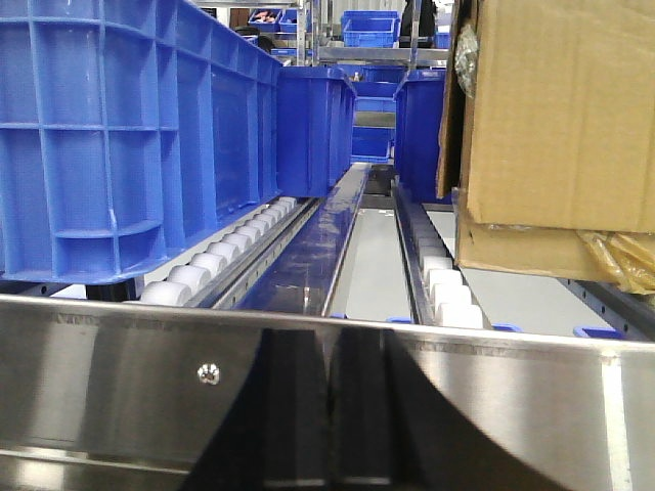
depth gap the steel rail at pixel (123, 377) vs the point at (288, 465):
12.9 centimetres.
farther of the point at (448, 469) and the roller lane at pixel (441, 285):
The roller lane at pixel (441, 285).
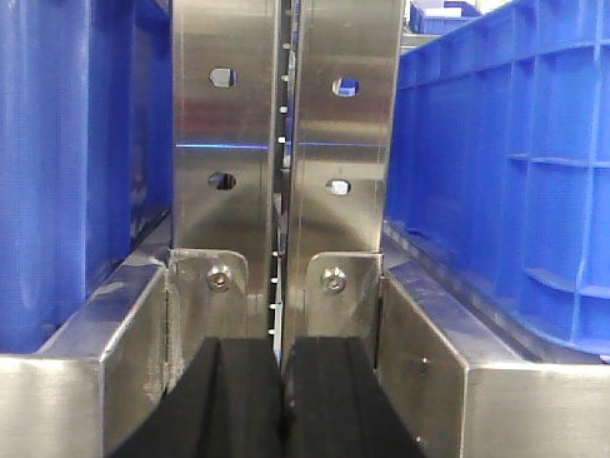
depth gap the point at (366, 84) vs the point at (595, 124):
5.0 centimetres.
